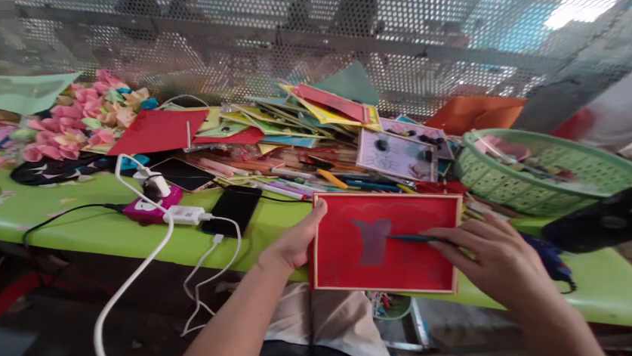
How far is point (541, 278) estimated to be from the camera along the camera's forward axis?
0.27 metres

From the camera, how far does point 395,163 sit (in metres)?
0.58

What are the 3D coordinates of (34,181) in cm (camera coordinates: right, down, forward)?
(-53.4, 0.4, 37.5)

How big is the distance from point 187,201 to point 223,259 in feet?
0.55

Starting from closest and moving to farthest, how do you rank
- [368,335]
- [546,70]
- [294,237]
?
1. [294,237]
2. [368,335]
3. [546,70]

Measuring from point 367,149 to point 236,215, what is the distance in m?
0.34

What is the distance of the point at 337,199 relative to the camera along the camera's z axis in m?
0.35

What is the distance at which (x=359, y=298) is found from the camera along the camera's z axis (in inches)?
21.40

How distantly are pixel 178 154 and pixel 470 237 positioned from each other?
1.874 ft

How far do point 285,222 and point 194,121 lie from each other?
43.2 cm

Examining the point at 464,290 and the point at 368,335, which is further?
the point at 368,335

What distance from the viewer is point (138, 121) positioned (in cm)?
58.4

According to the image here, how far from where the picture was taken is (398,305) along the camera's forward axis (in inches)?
41.79

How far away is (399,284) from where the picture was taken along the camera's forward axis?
344 millimetres

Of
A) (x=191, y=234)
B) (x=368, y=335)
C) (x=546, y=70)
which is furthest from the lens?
(x=546, y=70)

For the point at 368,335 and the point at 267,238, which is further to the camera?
the point at 368,335

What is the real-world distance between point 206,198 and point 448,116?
69.3 centimetres

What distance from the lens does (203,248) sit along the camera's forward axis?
1.071 feet

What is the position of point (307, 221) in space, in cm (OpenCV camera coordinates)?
(-1.2, 7.8, 31.7)

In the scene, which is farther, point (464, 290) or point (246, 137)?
point (246, 137)

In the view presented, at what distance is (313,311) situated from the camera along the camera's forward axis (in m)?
0.53

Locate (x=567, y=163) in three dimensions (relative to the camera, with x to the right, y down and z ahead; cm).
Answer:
(59.0, -3.3, 70.4)

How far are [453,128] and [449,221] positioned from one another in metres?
0.55
